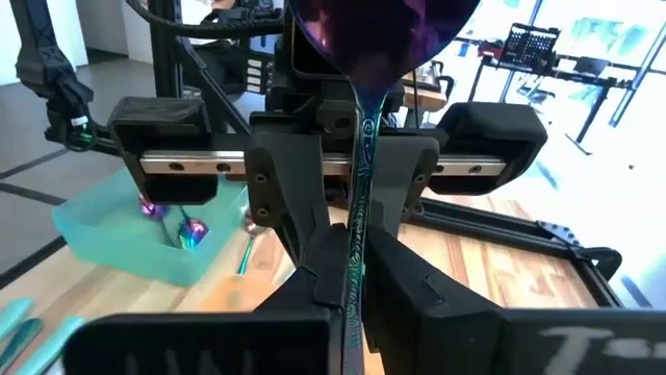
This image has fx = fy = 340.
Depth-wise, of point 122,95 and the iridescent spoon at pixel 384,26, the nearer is the iridescent spoon at pixel 384,26.
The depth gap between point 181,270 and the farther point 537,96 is 335 cm.
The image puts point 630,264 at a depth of 202 cm.
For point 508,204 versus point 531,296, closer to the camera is point 531,296.
